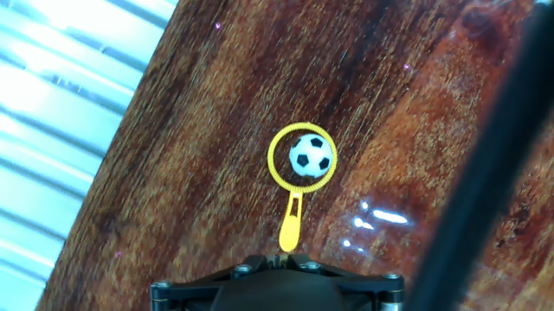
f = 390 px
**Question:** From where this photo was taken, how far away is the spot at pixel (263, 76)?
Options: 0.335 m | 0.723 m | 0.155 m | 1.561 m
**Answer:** 0.335 m

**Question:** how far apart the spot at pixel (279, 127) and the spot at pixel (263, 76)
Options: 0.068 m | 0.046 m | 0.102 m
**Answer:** 0.046 m

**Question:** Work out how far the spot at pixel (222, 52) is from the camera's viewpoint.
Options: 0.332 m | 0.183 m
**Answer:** 0.332 m

